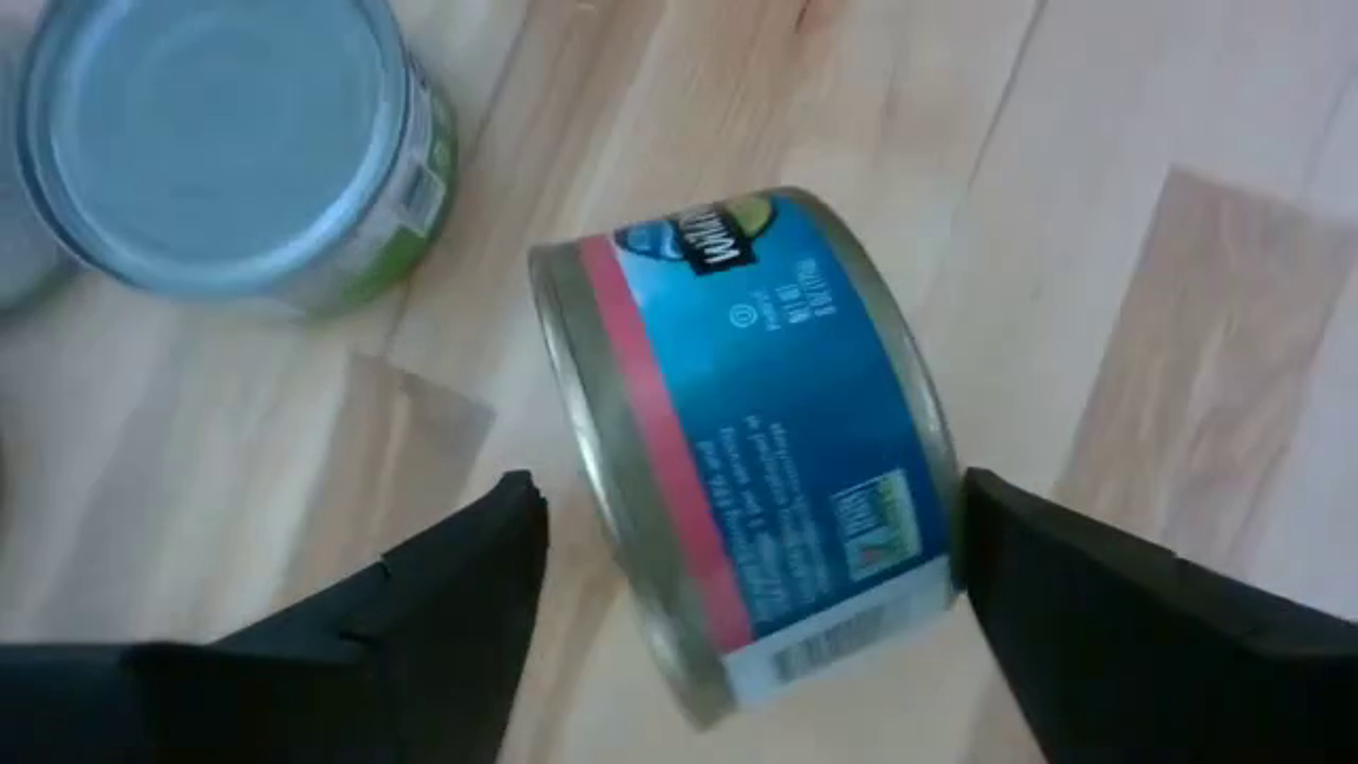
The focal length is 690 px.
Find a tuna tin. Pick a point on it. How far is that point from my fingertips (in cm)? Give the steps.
Where the fingertips would meet: at (749, 509), depth ~ 11.0 cm
Tuna tin: at (752, 402), depth ~ 8.4 cm
Forward = object depth - fingertip depth = 8.4 - 11.0 = -2.6 cm
Right of the fingertips ~ -0.2 cm
Down from the fingertips ~ -1.7 cm
Distance = sqrt(forward**2 + right**2 + down**2) = sqrt((-2.6)**2 + (-0.2)**2 + (-1.7)**2) = 3.1 cm
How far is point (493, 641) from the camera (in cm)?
8.2
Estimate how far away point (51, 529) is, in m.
0.16
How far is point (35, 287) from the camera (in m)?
0.17
